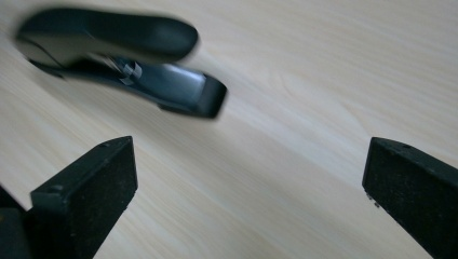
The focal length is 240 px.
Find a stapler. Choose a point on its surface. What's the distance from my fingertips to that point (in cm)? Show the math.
Where the fingertips would meet: pixel (247, 147), depth ≈ 11.2 cm
Stapler: pixel (118, 50), depth ≈ 17.9 cm
Ahead = object depth - fingertip depth = 17.9 - 11.2 = 6.7 cm
Right of the fingertips ≈ -9.3 cm
Down from the fingertips ≈ -7.0 cm
Total distance = √(ahead² + right² + down²) = √(6.7² + (-9.3)² + (-7.0)²) = 13.4 cm
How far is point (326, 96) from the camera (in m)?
0.24
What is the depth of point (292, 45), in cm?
26.4
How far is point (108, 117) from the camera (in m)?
0.25
